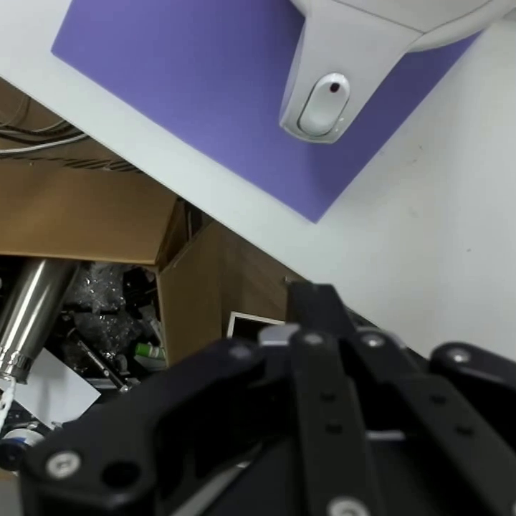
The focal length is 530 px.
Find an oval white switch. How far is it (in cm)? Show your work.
Position in the image: (324, 107)
Opposite edges: (309, 96), (341, 113)
Apparent size = √((341 - 309)² + (113 - 96)²) = 36 px
Real size ≈ 1.6 cm
Depth = focal length · real size / apparent size = 530 · 1.6 / 36 = 23.6 cm
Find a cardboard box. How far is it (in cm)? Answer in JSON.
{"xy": [45, 208], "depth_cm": 90.2}
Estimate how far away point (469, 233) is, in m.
0.451
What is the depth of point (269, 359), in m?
0.127
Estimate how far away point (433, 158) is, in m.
0.421
